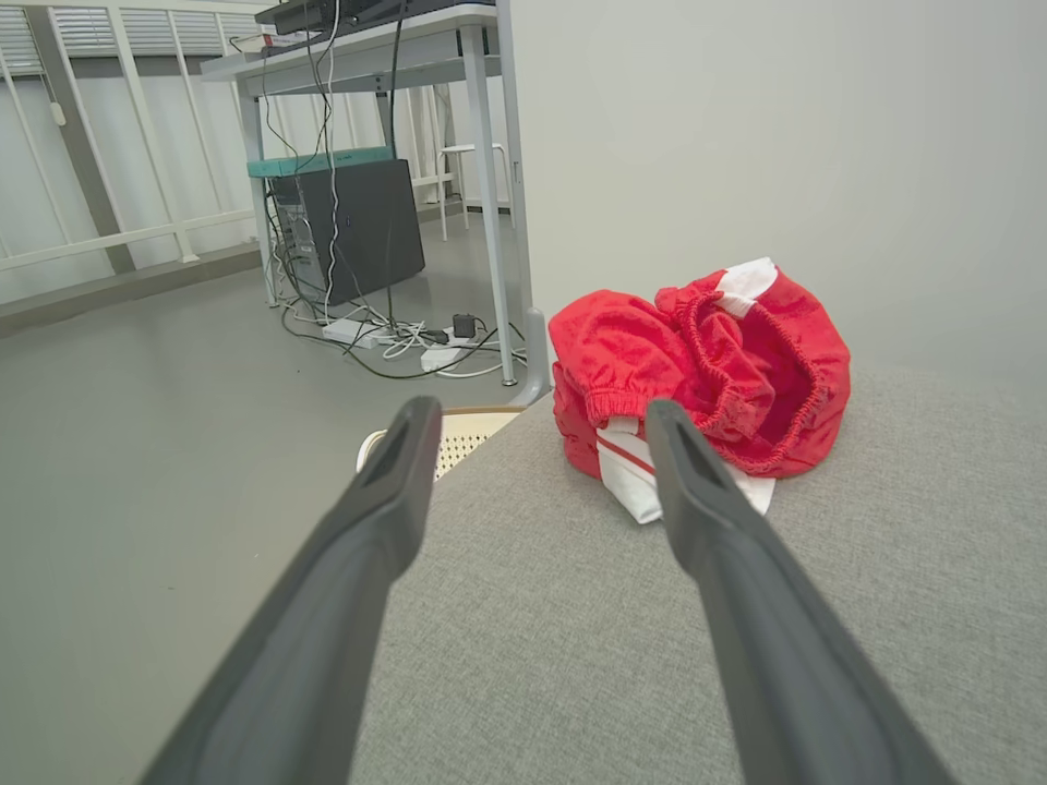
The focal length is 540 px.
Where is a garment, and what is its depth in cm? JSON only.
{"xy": [732, 347], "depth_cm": 29.6}
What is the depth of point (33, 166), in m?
1.94
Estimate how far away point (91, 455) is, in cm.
129.8
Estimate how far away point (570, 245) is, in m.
0.95
